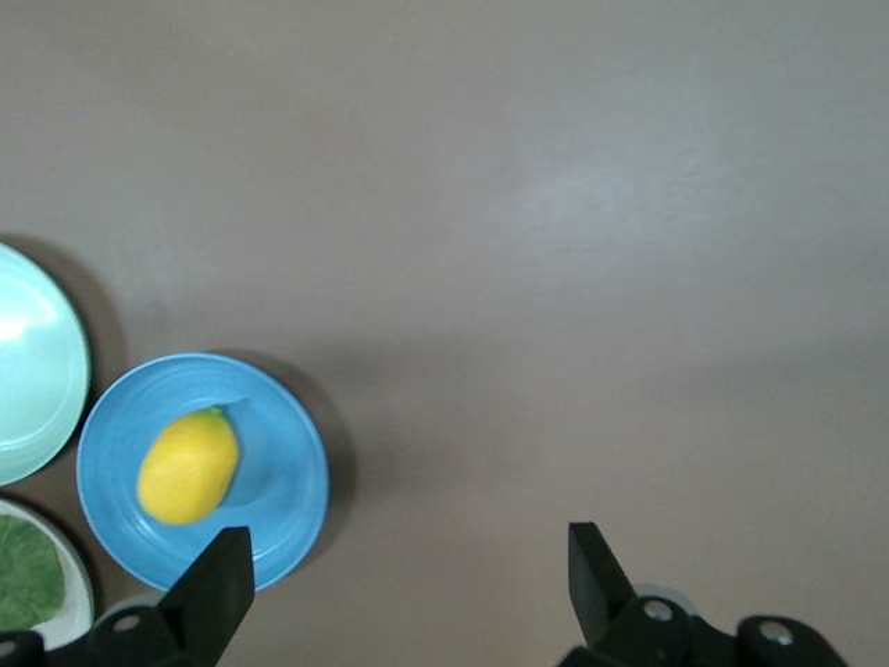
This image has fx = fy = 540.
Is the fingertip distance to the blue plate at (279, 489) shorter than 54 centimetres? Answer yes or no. Yes
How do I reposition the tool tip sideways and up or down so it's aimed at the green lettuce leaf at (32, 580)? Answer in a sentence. To line the gripper up with the green lettuce leaf at (32, 580), it should move 32.0 centimetres left and 16.6 centimetres down.
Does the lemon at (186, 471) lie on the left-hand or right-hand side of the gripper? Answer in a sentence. Measured against the claw, the lemon at (186, 471) lies left.
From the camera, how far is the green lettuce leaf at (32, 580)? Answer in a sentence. Relative to the camera, the green lettuce leaf at (32, 580) sits at a depth of 42.8 centimetres.
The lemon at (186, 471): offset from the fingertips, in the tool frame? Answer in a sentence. Using the gripper's own axes, the move from the fingertips to the lemon at (186, 471) is 16.6 centimetres left, 5.6 centimetres down and 19.8 centimetres forward.
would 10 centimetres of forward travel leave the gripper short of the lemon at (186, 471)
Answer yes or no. Yes
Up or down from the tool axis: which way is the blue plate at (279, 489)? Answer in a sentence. For pointing at the blue plate at (279, 489), the required vertical shift in gripper coordinates is down.
